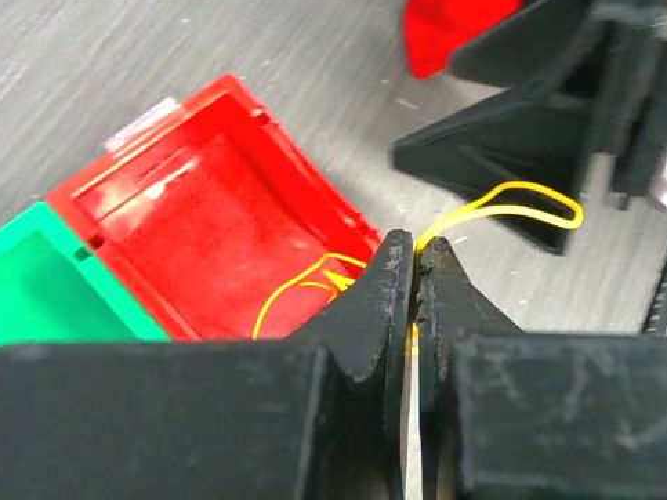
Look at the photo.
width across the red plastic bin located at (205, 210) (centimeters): 11.6
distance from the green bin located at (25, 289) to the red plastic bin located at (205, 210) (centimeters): 11.2
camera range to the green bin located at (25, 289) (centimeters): 35.6
